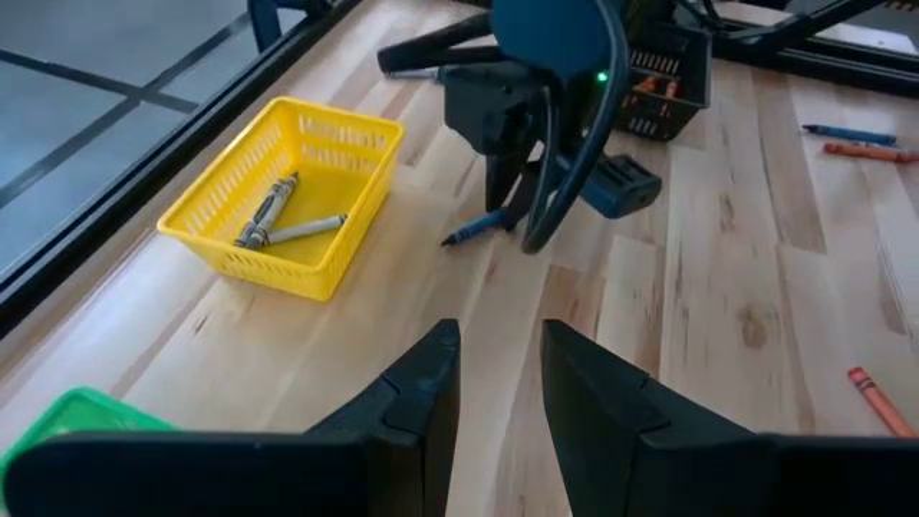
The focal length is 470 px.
> Swinging the camera left or right: which one points it more at the orange-red crayon at pixel (879, 402)?
right
> Would pushing the blue crayon at pixel (493, 217) to the left, as seen from the camera, move it toward the orange-red crayon at pixel (879, 402)?
no
